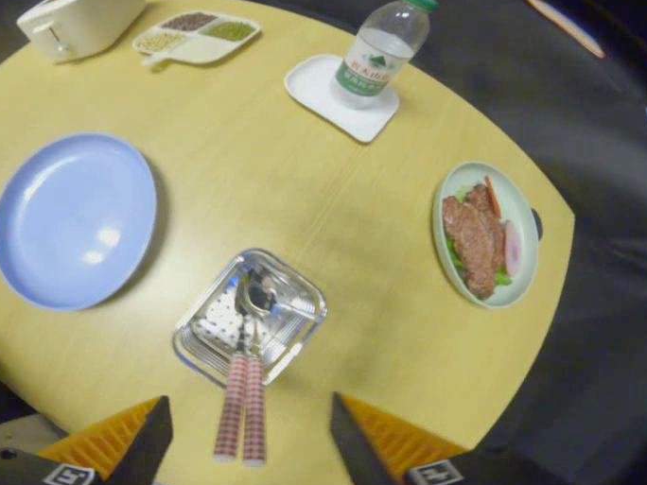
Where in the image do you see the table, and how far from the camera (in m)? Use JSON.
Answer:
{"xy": [232, 166], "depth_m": 0.322}

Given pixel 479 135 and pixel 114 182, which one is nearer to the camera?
pixel 114 182

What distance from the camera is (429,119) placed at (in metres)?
0.419

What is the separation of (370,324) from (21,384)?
1.456ft

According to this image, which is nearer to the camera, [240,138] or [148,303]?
[148,303]

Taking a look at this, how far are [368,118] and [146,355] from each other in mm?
419

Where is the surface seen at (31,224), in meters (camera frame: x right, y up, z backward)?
(-0.322, 0.040, -0.235)

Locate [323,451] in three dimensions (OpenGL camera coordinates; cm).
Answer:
(1.6, -28.1, -29.0)

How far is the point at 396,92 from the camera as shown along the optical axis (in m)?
0.413

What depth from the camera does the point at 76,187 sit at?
258 mm

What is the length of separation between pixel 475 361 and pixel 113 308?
1.508ft

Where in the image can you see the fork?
(233, 403)

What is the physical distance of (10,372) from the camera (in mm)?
197

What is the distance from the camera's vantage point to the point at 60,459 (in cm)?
4.7

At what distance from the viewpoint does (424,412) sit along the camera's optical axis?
334mm

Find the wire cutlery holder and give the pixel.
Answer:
(298, 308)

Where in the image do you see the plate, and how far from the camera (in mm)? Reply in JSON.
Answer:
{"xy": [74, 219], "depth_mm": 255}

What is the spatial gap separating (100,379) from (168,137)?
0.328 meters

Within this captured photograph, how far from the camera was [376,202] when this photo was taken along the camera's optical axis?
0.361 meters

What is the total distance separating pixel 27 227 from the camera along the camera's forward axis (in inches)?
9.16

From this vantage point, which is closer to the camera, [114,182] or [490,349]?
[114,182]
